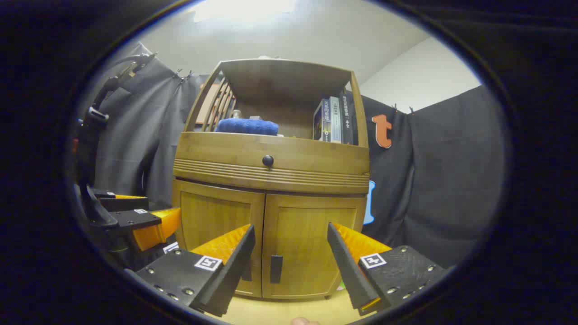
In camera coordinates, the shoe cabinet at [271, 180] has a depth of 31.7 cm.
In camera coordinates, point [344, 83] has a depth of 53.4 cm.
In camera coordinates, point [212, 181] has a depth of 29.9 cm.
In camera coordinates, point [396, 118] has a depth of 90.0 cm.
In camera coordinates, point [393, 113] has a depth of 90.9 cm.
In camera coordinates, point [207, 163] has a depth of 30.5 cm.
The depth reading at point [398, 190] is 79.7 cm.
